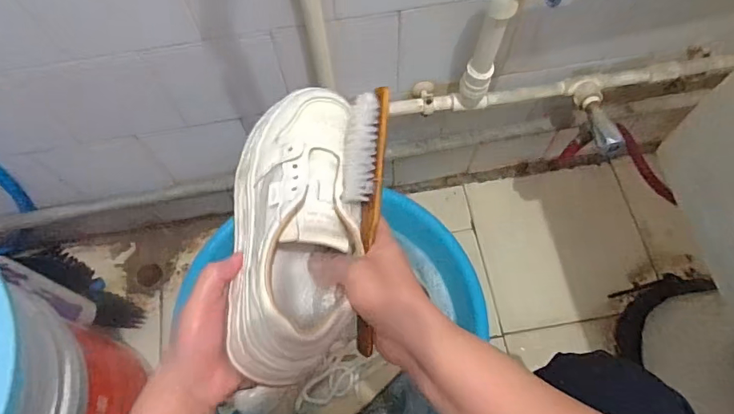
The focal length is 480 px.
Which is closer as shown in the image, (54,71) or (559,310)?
(54,71)

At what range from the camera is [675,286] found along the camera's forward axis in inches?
34.18

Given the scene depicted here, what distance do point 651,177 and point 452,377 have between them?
500 millimetres

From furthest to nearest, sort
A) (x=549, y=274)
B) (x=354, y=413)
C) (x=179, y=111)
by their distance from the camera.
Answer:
(x=549, y=274) > (x=354, y=413) > (x=179, y=111)

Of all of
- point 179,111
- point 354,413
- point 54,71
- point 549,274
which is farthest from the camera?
point 549,274

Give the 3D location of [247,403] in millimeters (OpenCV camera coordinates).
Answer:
(-177, 291, 712)

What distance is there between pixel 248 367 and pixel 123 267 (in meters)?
0.661

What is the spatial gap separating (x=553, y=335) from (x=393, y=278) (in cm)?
59.4

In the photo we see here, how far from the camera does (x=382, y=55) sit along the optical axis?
61.4 cm

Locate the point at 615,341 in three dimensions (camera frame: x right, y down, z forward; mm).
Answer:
(432, 233, 835)

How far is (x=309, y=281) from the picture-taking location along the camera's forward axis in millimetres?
380

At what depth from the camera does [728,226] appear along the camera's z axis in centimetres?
47.6

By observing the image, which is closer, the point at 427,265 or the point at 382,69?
the point at 382,69

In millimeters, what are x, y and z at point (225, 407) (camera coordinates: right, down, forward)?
(-207, 292, 702)

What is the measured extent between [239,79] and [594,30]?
17.94 inches

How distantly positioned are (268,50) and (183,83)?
127mm

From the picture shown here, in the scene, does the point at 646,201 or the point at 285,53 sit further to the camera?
the point at 646,201

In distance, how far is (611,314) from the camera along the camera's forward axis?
87.0cm

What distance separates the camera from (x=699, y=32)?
706 millimetres

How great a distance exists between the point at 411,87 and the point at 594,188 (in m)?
0.501

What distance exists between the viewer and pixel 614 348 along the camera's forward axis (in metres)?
0.832

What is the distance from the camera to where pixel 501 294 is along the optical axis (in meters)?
0.874

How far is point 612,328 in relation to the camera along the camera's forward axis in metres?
0.852
